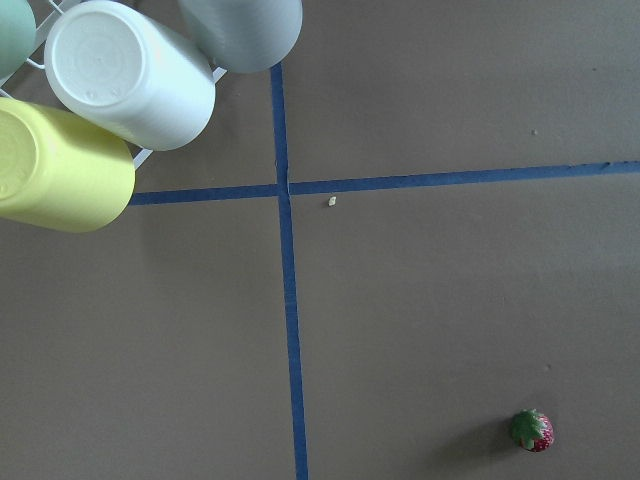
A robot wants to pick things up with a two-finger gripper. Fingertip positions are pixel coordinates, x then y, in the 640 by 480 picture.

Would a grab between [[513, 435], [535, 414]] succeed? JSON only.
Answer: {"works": false, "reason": "too_narrow"}

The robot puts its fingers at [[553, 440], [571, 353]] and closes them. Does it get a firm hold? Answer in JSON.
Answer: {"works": false, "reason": "slips"}

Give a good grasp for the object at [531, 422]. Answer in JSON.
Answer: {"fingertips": [[502, 448], [546, 401]]}

